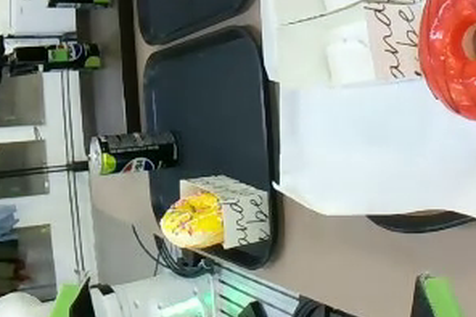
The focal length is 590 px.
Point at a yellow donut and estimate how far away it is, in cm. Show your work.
Position in the image: (192, 224)
Edges: (187, 198), (197, 248)
Span in pixels = √((197 - 187)² + (248 - 198)²) = 51 px
Physical span ≈ 5.3 cm
Distance = focal length × physical span / span in pixels = 590 × 5.3 / 51 = 61.3 cm
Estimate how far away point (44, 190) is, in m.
3.529
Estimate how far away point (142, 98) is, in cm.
85.2
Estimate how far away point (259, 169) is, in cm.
58.0
